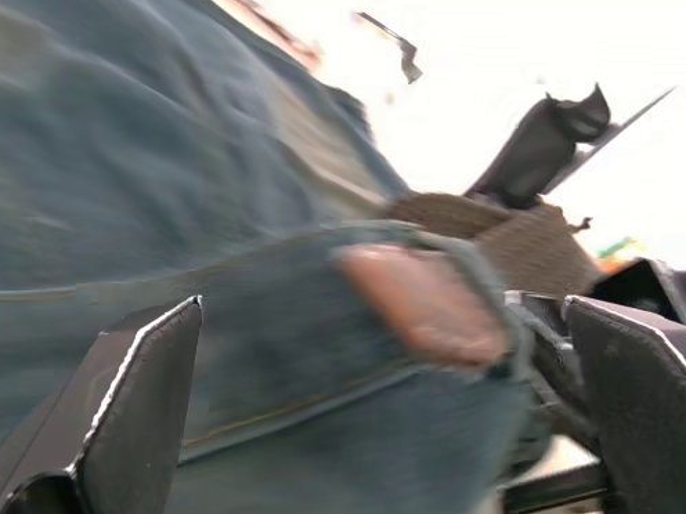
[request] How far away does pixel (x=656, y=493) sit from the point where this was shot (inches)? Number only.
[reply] 2.9
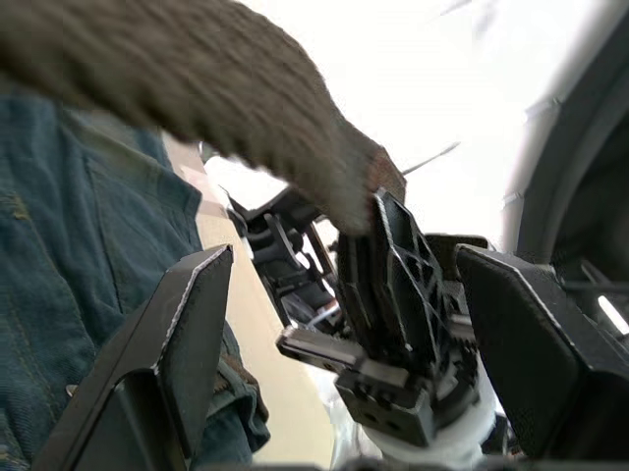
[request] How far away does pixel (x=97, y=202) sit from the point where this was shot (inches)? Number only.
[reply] 12.2
